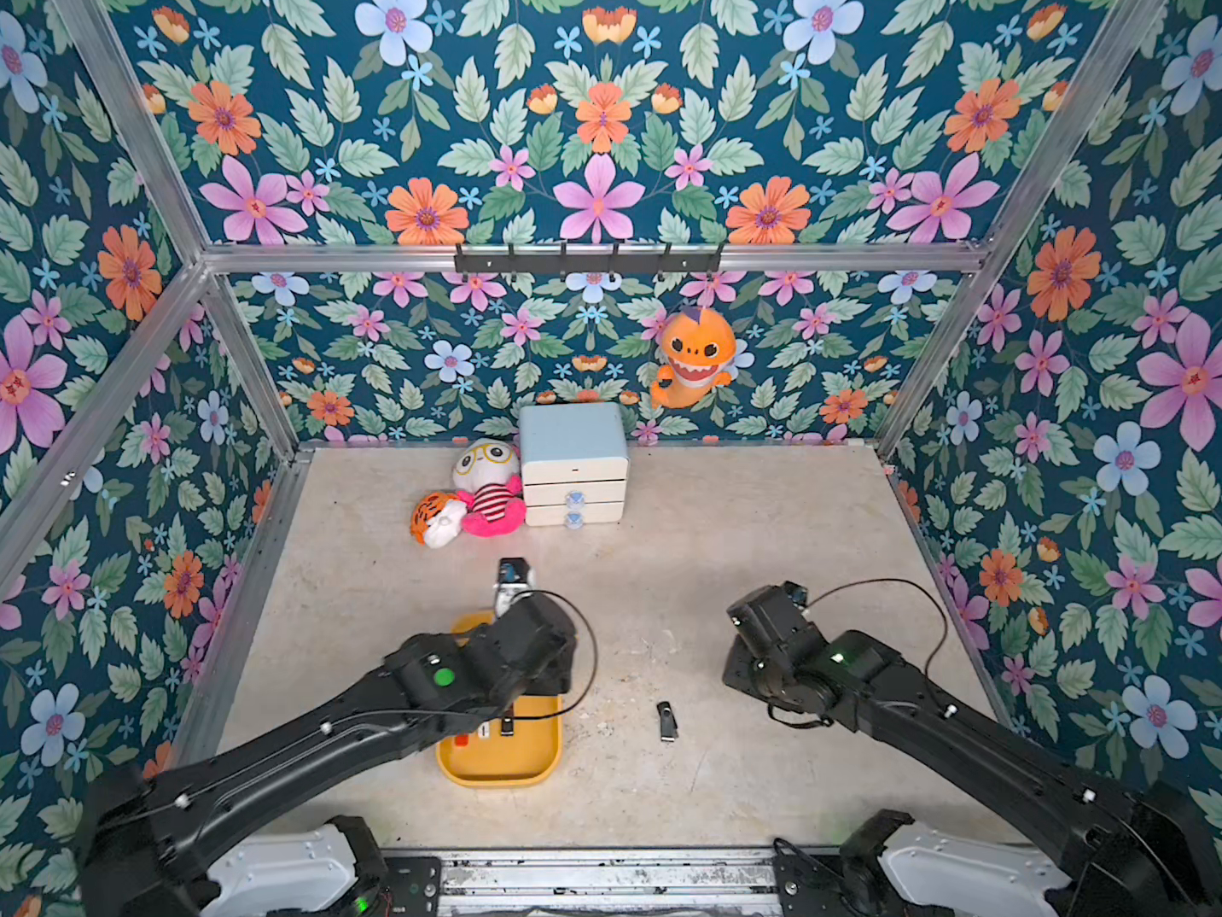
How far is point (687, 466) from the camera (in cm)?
121.1
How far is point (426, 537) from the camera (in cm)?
105.1
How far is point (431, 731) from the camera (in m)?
0.501
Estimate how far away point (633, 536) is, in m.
1.098
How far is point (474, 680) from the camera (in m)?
0.558
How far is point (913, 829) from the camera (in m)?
0.645
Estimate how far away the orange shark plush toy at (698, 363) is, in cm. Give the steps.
Real span ≈ 10.9 cm
Endpoints: (664, 356), (731, 370)
Span in the image = √((731 − 664)² + (370 − 356)²) = 68 px
Focal length ≈ 620 px
Distance from the camera = focal length × real span ÷ span in the image = 620 × 10.9 ÷ 68 = 99.4 cm
